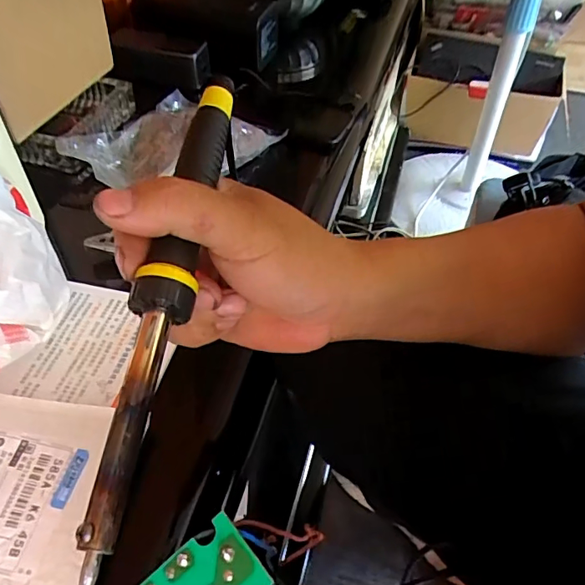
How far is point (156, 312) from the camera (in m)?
0.196
